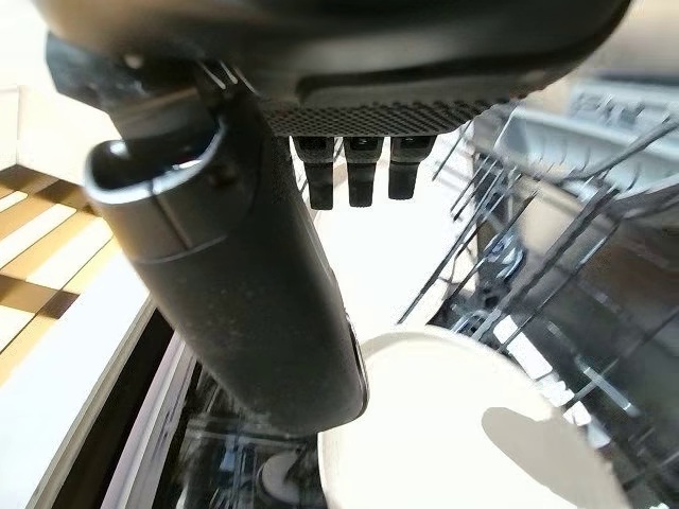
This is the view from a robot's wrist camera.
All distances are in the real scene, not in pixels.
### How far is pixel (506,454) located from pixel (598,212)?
18.2 cm.

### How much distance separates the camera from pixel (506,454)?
22.9 cm.

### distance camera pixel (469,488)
22.9 cm.

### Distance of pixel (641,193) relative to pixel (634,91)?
7.6 cm.

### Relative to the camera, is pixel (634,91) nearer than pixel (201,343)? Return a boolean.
False

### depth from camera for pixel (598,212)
22.3 cm.

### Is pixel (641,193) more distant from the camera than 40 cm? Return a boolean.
False

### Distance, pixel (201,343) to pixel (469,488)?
25.0 cm.

